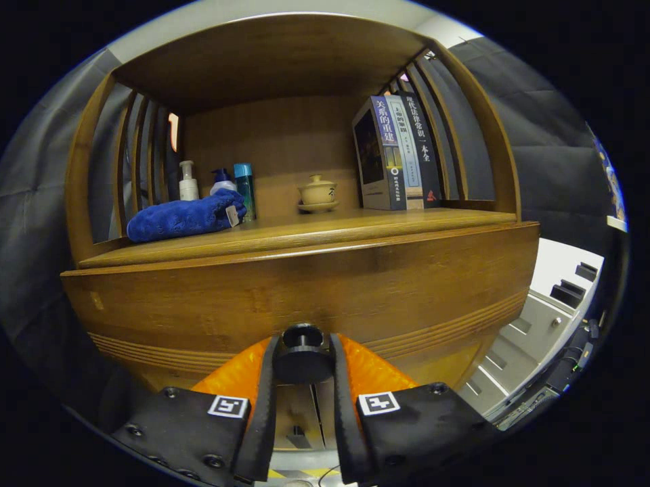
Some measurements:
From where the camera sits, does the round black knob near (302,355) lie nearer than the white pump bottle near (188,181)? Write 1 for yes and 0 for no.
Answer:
1
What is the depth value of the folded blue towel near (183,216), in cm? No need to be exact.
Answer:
Approximately 27 centimetres.
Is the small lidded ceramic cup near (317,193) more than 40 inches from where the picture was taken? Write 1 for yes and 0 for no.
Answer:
0
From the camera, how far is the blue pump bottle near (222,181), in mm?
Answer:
Approximately 465 millimetres.
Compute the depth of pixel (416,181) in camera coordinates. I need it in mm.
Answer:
Approximately 368 millimetres.
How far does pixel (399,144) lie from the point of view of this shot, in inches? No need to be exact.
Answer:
Approximately 14 inches.
